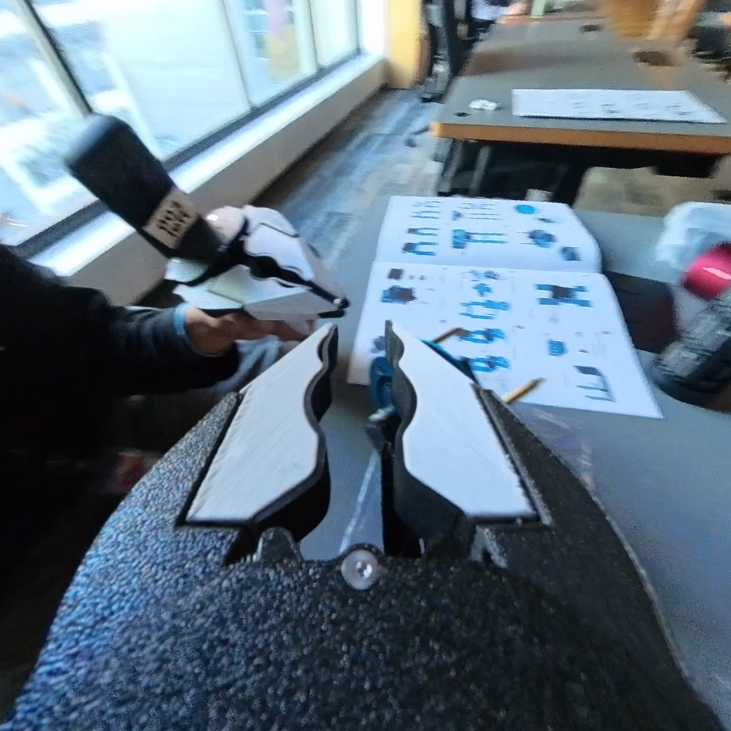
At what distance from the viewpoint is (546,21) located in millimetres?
2244

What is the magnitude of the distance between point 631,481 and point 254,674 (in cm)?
31.9

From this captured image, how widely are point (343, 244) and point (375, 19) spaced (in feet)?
11.32

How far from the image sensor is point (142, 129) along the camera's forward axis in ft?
5.58

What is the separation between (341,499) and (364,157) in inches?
117.75

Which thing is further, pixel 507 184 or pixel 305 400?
pixel 507 184

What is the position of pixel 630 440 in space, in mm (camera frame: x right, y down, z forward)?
(226, 64, 285)

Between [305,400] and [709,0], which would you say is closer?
[305,400]

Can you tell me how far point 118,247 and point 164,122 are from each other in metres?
0.91

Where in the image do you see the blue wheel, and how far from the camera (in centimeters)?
[378, 376], 23.8 centimeters

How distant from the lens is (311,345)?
0.377ft

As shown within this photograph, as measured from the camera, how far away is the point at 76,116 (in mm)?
1424

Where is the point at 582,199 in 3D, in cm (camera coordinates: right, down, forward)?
(135.8, -104.4, 205.7)

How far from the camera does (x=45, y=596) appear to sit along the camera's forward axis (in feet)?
1.08

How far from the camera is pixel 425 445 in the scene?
0.08 meters

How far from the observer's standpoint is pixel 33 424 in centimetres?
31.2

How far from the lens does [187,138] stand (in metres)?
1.94

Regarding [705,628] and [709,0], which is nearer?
[705,628]
